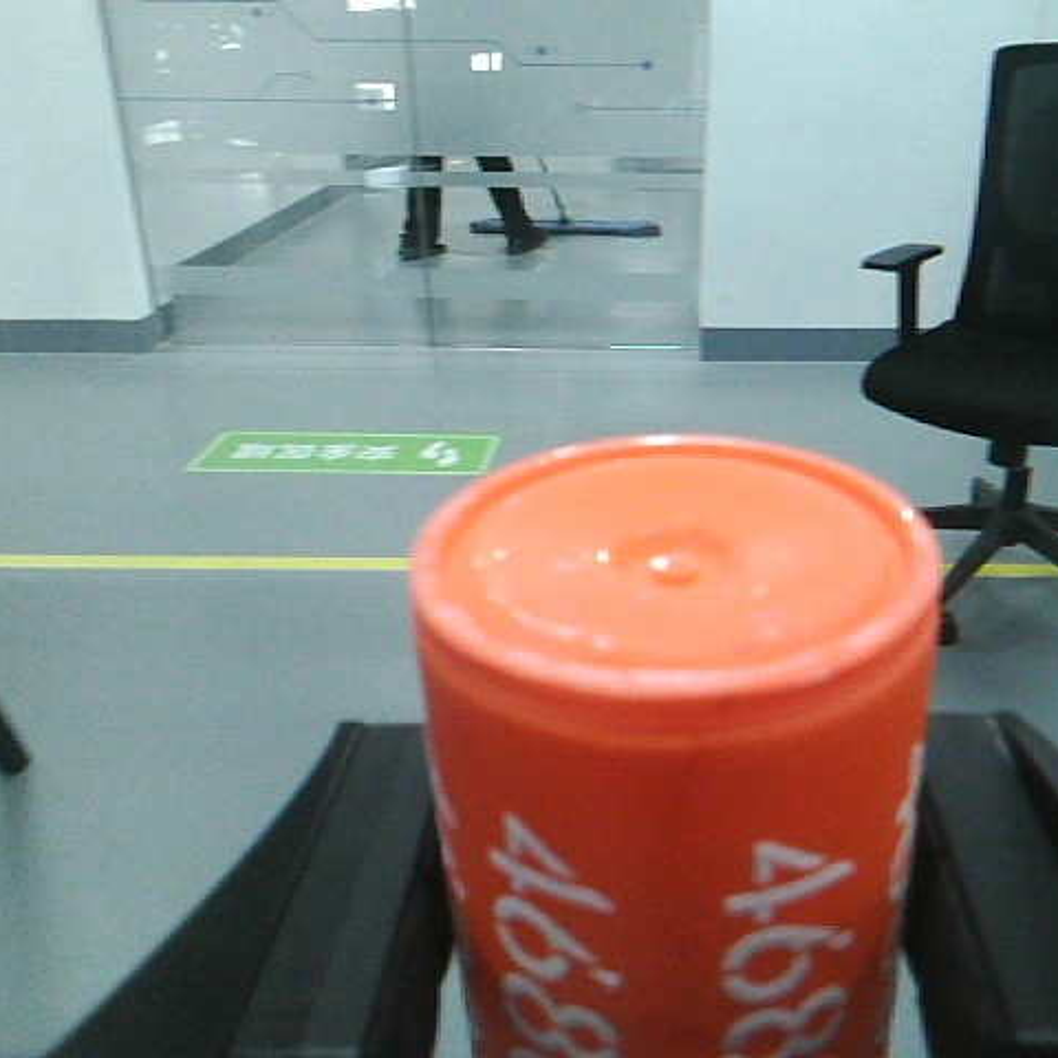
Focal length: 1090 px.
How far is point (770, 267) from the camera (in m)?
3.472
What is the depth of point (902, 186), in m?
3.378
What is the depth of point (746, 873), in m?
0.080
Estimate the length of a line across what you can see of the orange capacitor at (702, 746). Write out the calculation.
Real size ≈ 3.9 cm
Opposite edges: (428, 746), (922, 746)
Size in the image = 922 - 428 = 494 px
